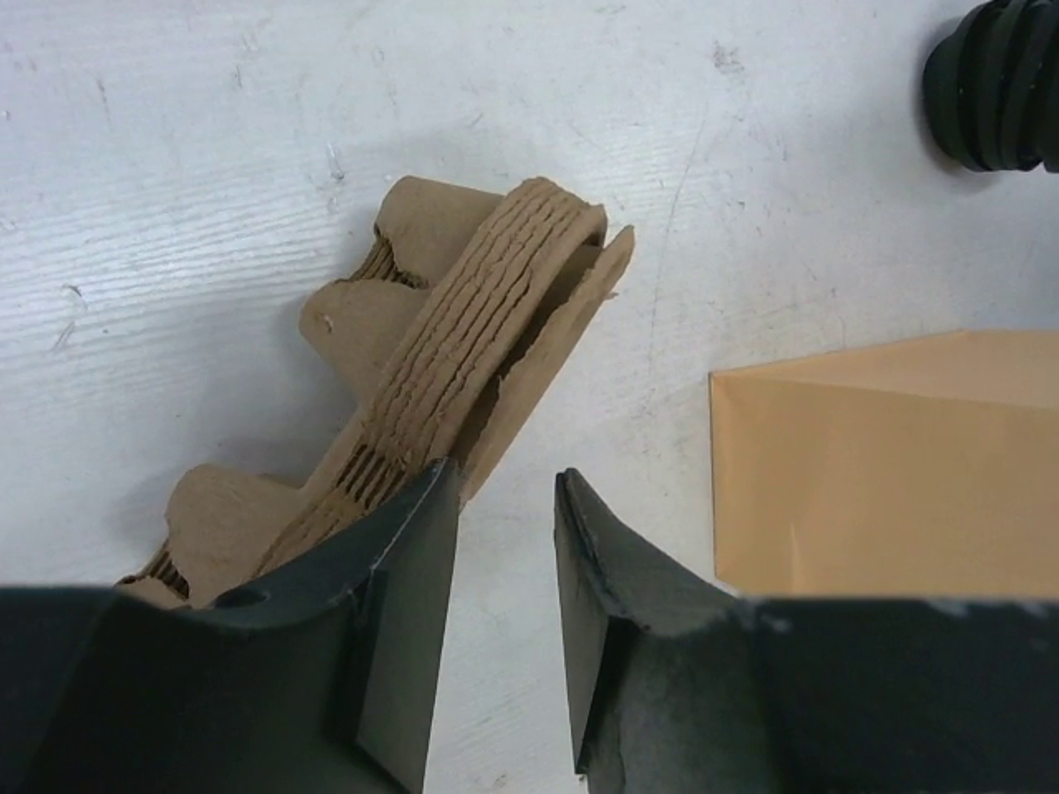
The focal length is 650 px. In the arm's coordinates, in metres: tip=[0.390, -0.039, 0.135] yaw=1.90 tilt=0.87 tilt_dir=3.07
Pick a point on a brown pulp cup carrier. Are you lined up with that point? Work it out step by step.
Brown pulp cup carrier: at (475, 290)
Where the gripper would land, going straight down: (475, 463)
Offset right in the picture ~ 0.002 m
Offset up in the picture ~ 0.045 m
Picture right, in the arm's axes = (cos(yaw), sin(yaw)) = (cos(1.90), sin(1.90)) = (-0.323, 0.946)
Picture up, in the arm's axes = (-sin(yaw), cos(yaw)) = (-0.946, -0.323)
Move = offset right * picture right + offset up * picture up = 0.002 * (-0.323, 0.946) + 0.045 * (-0.946, -0.323) = (-0.043, -0.013) m
New position = tip + move = (0.390, -0.039) + (-0.043, -0.013) = (0.347, -0.052) m
Distance to move = sqrt((-0.043)**2 + (-0.013)**2) = 0.045 m
Lined up (within 0.02 m)? 0.045 >= 0.02, so no
